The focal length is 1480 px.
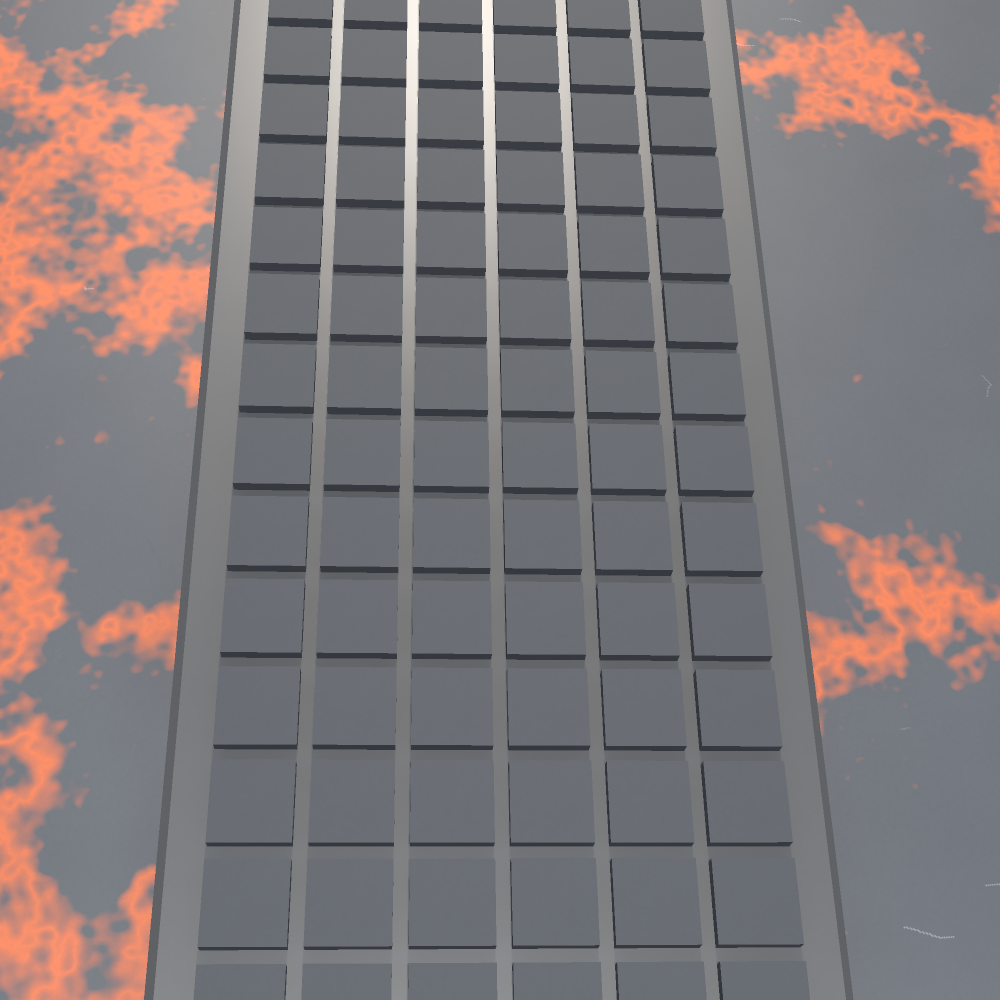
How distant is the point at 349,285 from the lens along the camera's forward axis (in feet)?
1.105

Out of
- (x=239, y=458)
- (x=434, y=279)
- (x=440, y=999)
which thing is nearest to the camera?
(x=440, y=999)

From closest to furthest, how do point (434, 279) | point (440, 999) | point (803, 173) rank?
point (440, 999) < point (434, 279) < point (803, 173)

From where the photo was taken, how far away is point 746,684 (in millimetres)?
298

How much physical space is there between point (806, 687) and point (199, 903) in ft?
0.414

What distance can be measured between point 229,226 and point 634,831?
16.7 cm

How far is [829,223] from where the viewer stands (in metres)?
0.376

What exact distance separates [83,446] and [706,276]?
148 mm

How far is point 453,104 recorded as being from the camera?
364 mm

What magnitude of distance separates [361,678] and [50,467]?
9.2cm

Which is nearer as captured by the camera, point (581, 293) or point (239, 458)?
point (239, 458)

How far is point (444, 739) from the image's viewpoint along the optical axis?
0.947 ft

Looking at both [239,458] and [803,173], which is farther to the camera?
[803,173]

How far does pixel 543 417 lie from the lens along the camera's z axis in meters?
0.327

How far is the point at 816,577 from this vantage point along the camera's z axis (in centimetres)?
32.9

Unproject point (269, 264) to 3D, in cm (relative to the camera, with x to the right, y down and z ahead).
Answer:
(-5.3, -5.4, 33.9)

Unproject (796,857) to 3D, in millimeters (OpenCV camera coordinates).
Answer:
(57, 69, 285)

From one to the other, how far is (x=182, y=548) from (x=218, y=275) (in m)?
0.064

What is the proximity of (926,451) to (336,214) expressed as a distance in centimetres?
14.8

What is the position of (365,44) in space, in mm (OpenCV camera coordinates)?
(-34, -114, 371)

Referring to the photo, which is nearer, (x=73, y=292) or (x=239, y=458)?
(x=239, y=458)

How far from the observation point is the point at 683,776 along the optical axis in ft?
0.945

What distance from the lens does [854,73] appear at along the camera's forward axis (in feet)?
1.313
